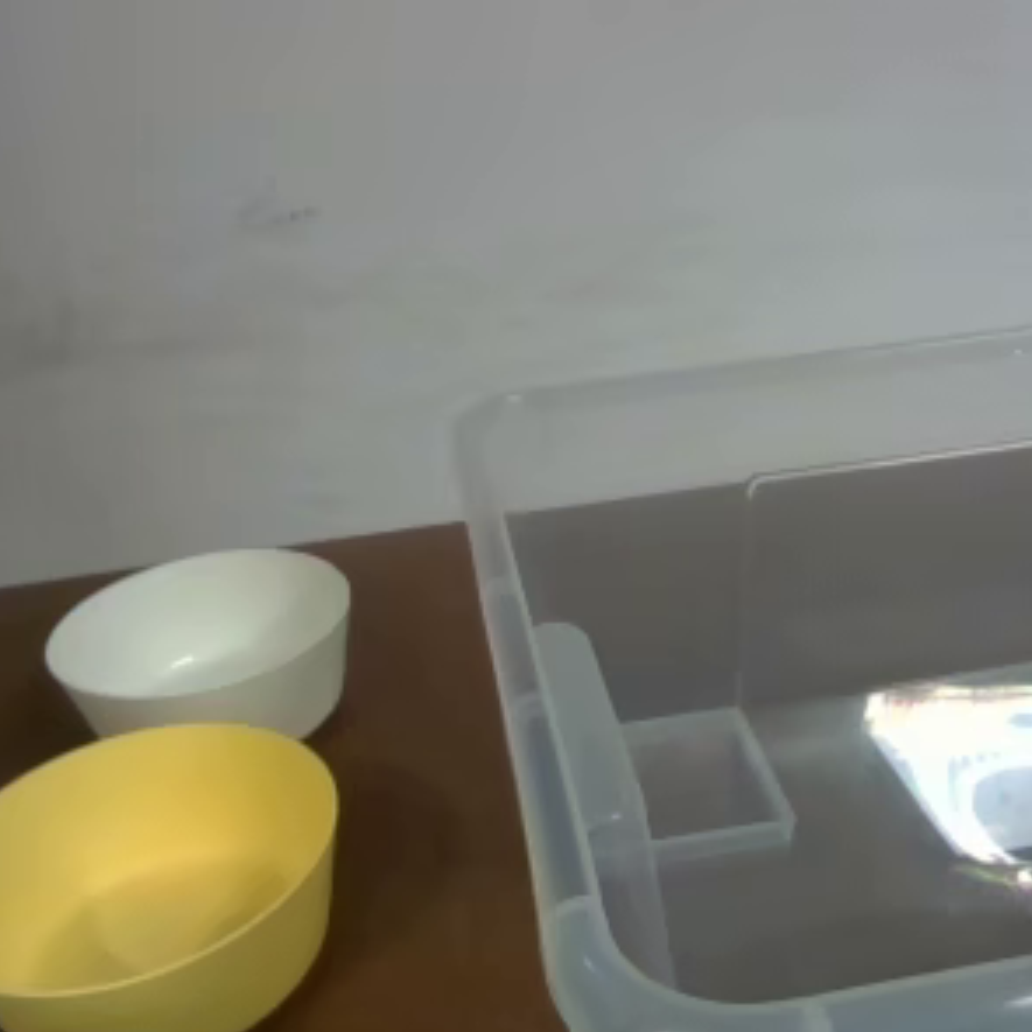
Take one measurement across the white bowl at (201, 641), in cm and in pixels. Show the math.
Actual size ≈ 12.1 cm
Edges: (47, 643), (344, 643)
Apparent size = 344 - 47 = 297 px
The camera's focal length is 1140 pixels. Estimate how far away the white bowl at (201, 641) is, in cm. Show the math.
Depth = focal length × actual size / apparent size = 1140 × 12.1 / 297 = 46.4 cm
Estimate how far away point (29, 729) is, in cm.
48.8
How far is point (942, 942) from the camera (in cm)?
32.9
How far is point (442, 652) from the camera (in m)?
0.506
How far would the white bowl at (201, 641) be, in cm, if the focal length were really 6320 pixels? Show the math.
Depth = focal length × actual size / apparent size = 6320 × 12.1 / 297 = 257.5 cm
